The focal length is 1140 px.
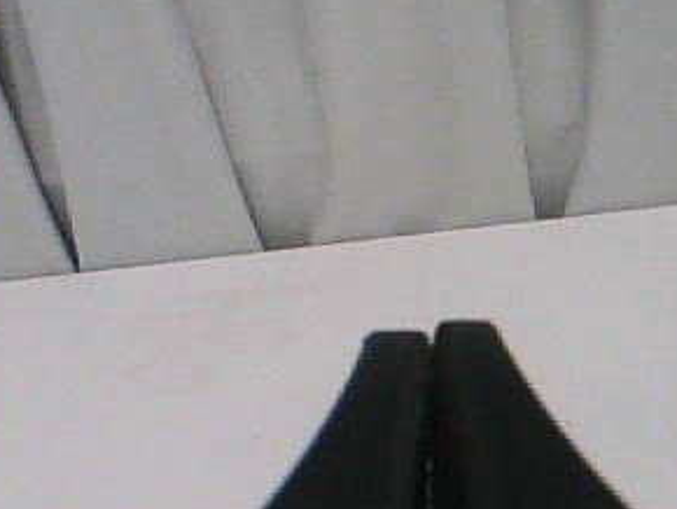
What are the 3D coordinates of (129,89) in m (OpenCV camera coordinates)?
(-0.112, -0.089, 0.625)

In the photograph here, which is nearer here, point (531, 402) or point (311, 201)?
point (531, 402)

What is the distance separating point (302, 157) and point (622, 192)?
18.5 cm

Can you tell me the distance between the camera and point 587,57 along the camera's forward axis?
612 millimetres

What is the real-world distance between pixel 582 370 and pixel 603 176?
163 millimetres

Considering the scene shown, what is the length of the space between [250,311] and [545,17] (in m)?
0.223

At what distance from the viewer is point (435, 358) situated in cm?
11.6

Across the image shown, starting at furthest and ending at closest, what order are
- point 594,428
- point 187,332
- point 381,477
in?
point 187,332
point 594,428
point 381,477

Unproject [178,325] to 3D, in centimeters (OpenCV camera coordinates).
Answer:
(-8.2, 3.6, 61.5)

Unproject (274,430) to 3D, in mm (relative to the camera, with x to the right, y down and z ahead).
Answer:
(-27, 76, 515)

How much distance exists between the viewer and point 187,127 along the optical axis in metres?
0.636

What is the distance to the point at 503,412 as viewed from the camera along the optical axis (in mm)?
100

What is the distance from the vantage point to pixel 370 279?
2.071 feet

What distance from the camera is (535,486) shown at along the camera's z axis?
0.086 m

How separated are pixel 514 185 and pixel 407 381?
1.806 ft

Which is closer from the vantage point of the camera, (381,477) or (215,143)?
(381,477)

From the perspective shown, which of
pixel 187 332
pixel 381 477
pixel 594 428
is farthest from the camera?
pixel 187 332

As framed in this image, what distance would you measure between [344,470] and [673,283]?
20.18 inches

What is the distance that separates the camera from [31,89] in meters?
0.644

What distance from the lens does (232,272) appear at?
26.04 inches

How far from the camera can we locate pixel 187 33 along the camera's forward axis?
2.025ft

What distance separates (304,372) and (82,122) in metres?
0.194
